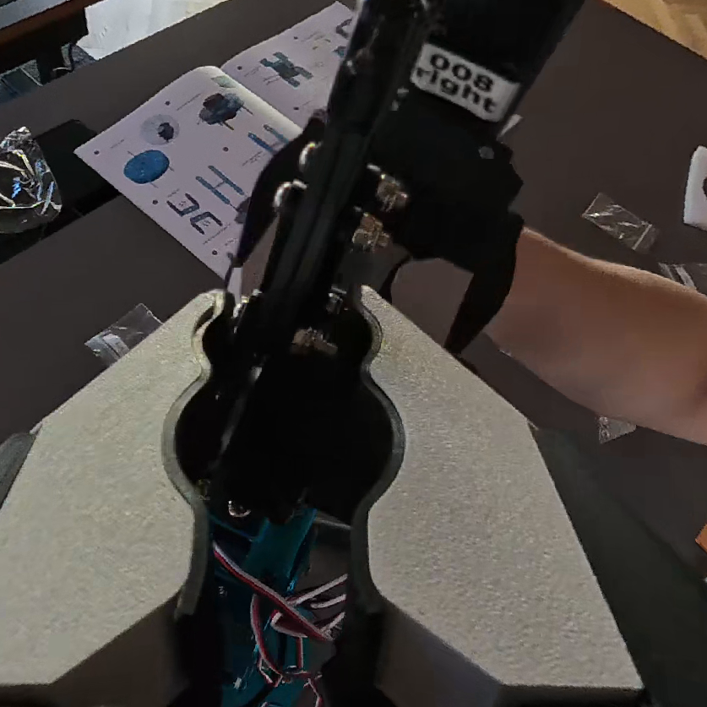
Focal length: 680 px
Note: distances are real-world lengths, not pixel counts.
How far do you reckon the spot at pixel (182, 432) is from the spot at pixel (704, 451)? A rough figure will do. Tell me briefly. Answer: ~24 inches
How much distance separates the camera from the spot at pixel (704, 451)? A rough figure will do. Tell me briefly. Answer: Around 24 inches.
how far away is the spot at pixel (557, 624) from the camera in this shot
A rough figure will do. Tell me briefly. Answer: Somewhere near 3 inches.
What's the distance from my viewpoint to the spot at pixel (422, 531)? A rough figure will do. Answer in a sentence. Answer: I'd say 3 inches.
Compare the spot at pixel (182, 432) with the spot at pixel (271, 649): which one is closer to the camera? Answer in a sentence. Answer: The spot at pixel (182, 432) sits closer.
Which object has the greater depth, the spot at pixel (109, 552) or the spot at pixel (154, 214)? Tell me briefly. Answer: Farther: the spot at pixel (154, 214)
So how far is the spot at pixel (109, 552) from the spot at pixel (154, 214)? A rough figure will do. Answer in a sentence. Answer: That's roughly 24 inches.
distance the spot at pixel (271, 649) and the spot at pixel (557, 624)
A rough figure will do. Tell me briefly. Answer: roughly 8 inches
